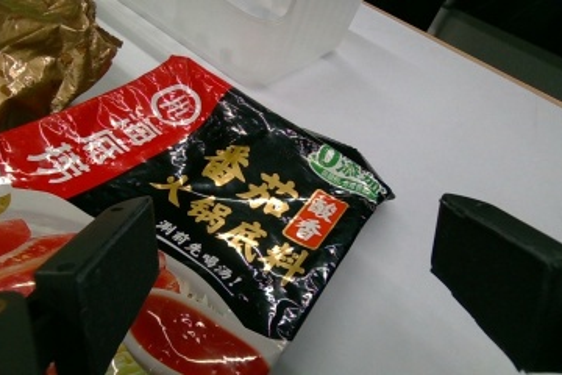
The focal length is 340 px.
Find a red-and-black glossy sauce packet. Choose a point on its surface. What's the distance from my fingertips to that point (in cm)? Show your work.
Where the fingertips would meet: pixel (293, 207), depth ~ 11.2 cm
Red-and-black glossy sauce packet: pixel (267, 192), depth ~ 15.8 cm
Forward = object depth - fingertip depth = 15.8 - 11.2 = 4.6 cm
Right of the fingertips ~ -0.8 cm
Down from the fingertips ~ -0.4 cm
Distance = sqrt(forward**2 + right**2 + down**2) = sqrt(4.6**2 + (-0.8)**2 + (-0.4)**2) = 4.7 cm
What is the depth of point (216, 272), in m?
0.124
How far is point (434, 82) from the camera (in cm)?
32.3
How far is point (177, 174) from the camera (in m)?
0.158
